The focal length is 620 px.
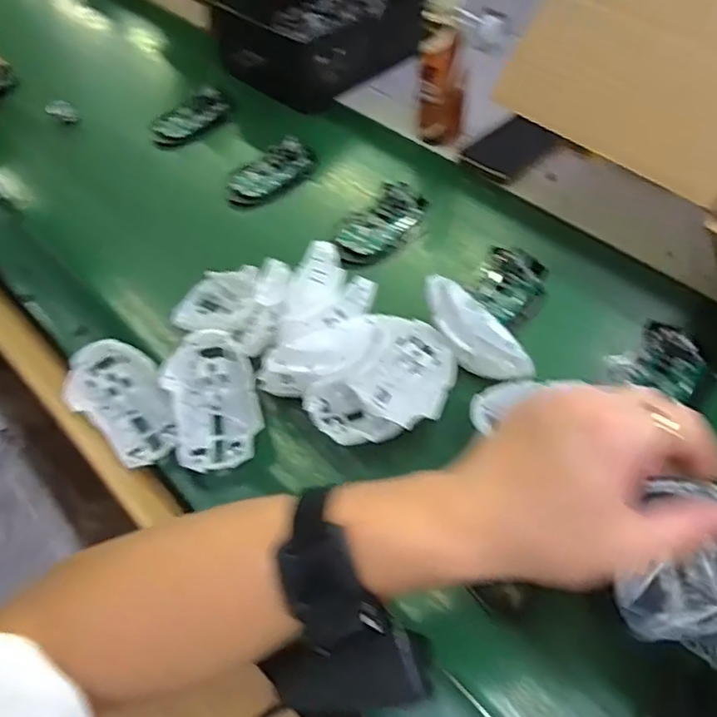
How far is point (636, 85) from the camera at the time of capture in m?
0.42

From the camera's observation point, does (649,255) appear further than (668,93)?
Yes

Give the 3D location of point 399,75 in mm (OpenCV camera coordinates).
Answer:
(53, -362, 786)

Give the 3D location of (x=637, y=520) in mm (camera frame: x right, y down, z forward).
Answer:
(124, 72, 274)

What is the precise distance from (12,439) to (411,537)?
637mm

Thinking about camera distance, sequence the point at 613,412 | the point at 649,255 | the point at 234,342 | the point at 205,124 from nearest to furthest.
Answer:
the point at 613,412
the point at 234,342
the point at 649,255
the point at 205,124

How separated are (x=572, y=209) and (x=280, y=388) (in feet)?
1.25

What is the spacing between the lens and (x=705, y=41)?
402 millimetres

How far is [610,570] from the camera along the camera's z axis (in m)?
0.26

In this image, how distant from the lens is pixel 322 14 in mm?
830

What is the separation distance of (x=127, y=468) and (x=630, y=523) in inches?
14.18

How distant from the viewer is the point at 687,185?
421 millimetres

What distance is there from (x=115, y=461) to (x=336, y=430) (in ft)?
0.57

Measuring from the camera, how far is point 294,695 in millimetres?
291

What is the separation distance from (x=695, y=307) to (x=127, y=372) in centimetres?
57.2

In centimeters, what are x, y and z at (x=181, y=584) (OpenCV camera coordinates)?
(-8.0, 10.2, 27.7)

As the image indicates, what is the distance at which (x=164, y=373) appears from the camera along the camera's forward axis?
493mm

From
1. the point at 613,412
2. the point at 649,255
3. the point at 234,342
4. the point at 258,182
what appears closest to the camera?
the point at 613,412

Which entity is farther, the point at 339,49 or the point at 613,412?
the point at 339,49

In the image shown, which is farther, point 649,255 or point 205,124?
point 205,124

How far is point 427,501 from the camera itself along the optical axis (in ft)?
0.94

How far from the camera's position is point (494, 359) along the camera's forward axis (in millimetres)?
471

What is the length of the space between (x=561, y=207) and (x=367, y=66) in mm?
310
